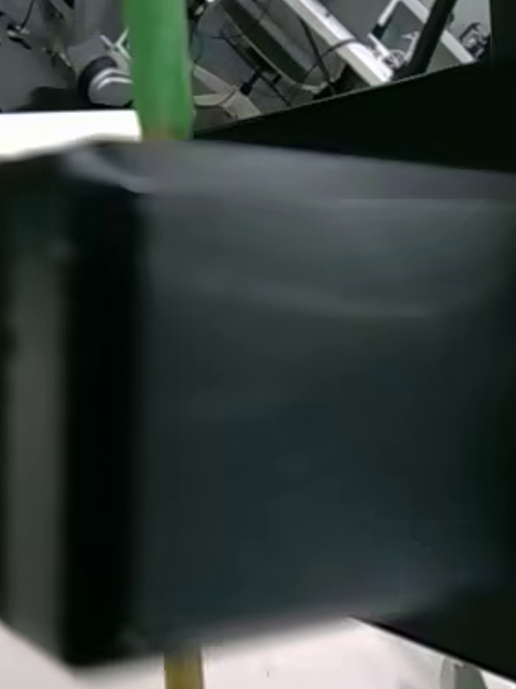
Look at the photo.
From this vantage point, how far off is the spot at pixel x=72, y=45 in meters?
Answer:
2.05 metres
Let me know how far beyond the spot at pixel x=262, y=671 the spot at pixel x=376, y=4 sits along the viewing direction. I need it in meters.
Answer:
2.42 metres
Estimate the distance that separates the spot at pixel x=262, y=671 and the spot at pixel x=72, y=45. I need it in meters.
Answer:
1.98 metres
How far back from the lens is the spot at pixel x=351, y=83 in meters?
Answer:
3.31 metres
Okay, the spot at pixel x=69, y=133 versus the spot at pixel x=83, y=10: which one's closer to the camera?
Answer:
the spot at pixel x=69, y=133
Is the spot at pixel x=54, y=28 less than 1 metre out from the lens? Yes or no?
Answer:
no
